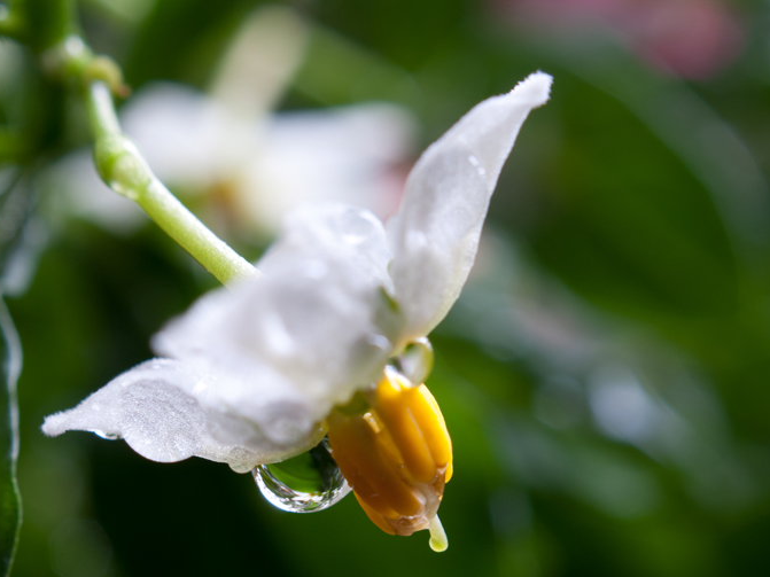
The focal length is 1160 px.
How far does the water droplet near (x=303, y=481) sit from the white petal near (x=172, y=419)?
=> 6 millimetres.
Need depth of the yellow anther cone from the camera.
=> 37 millimetres.
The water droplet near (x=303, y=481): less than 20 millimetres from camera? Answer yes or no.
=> No.
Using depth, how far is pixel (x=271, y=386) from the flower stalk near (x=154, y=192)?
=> 9 millimetres.
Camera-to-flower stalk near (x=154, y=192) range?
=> 38 millimetres.
